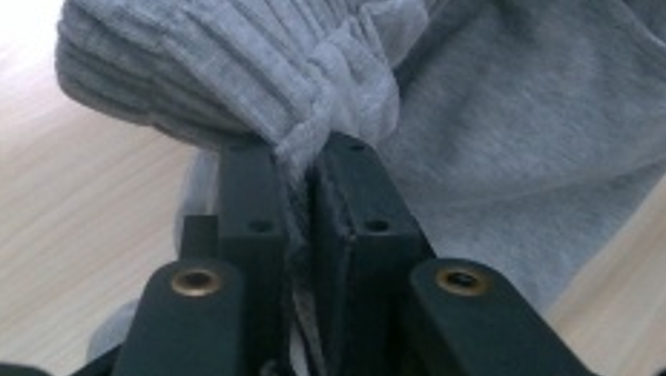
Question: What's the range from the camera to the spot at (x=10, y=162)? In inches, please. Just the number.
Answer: 13.5

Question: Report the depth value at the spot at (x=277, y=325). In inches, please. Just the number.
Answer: 3.2

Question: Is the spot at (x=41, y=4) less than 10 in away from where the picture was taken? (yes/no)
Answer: no

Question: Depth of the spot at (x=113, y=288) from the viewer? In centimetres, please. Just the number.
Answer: 31.3

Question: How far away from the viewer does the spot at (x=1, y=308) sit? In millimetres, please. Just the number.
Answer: 294

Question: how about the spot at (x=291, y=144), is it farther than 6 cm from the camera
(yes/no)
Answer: yes

